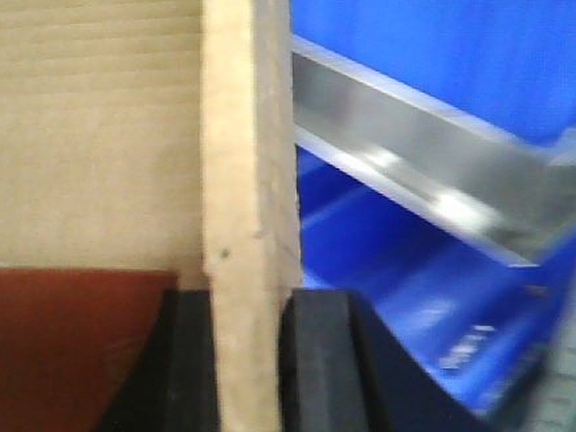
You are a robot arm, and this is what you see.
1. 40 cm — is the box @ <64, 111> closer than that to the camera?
Yes.
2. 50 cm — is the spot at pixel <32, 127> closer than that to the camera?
Yes.
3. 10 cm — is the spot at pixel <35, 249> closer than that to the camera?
No.
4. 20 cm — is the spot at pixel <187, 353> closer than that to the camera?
Yes.
